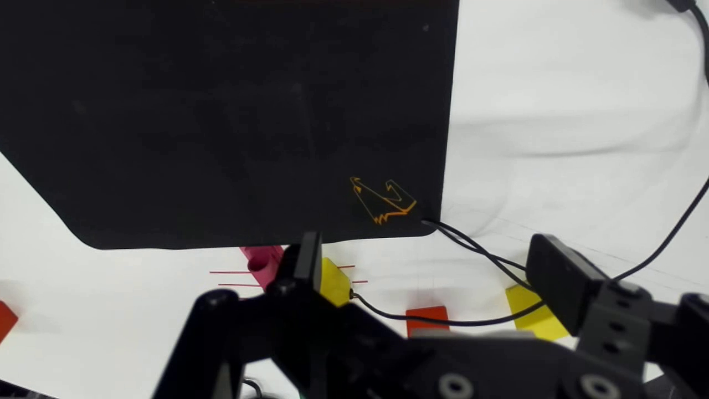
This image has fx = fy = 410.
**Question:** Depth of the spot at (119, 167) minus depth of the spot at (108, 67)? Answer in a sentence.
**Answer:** With the spot at (108, 67) set to zero depth, the spot at (119, 167) sits at 6.3 cm.

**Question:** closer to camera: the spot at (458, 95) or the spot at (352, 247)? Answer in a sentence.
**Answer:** The spot at (458, 95) and the spot at (352, 247) differ in depth, and the closer of them is the spot at (458, 95).

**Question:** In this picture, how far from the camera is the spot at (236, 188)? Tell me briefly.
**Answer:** The spot at (236, 188) sits 35.6 cm from the camera.

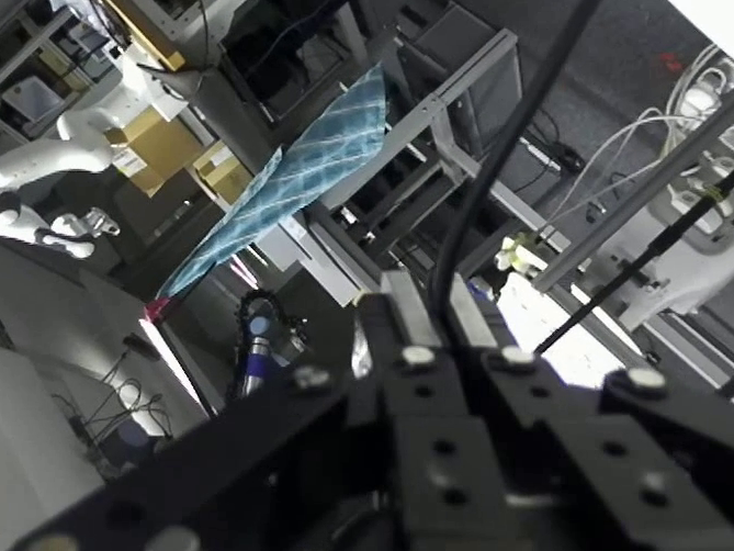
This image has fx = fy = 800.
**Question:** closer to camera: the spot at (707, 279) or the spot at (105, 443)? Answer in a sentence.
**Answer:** The spot at (707, 279) and the spot at (105, 443) differ in depth, and the closer of them is the spot at (707, 279).

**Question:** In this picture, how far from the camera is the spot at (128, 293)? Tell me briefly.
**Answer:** The spot at (128, 293) sits 638.9 cm from the camera.

